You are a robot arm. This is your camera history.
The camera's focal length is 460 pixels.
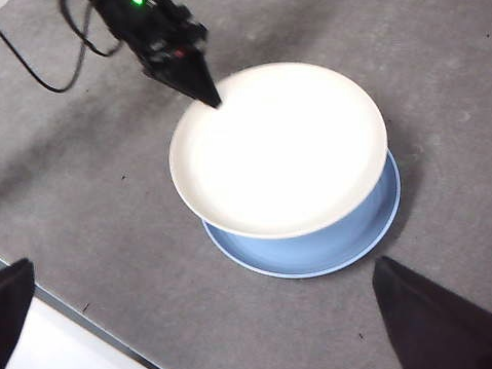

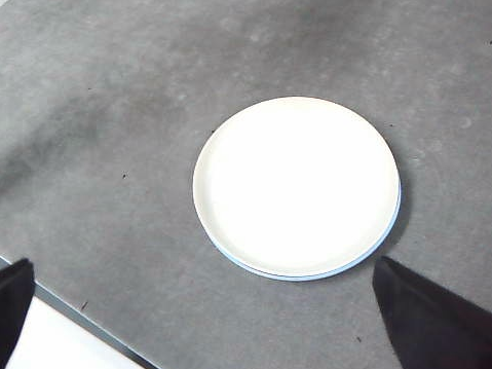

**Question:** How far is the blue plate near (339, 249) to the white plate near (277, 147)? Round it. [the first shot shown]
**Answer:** 11 centimetres

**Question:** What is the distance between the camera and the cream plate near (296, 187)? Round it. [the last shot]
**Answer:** 49 centimetres

